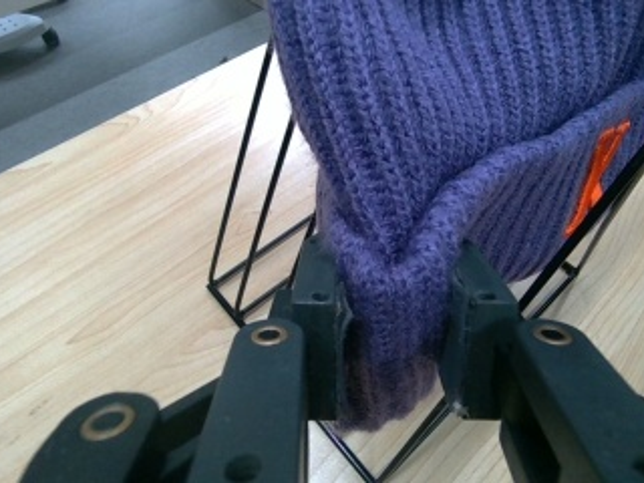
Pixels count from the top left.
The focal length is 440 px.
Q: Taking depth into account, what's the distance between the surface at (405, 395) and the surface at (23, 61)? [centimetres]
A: ~184.1 centimetres.
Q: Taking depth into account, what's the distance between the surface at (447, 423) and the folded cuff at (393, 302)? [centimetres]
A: ~19.0 centimetres.
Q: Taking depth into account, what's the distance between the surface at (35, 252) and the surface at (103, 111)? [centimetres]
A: ~116.9 centimetres.
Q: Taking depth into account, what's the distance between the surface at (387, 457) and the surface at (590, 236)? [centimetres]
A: ~21.0 centimetres.
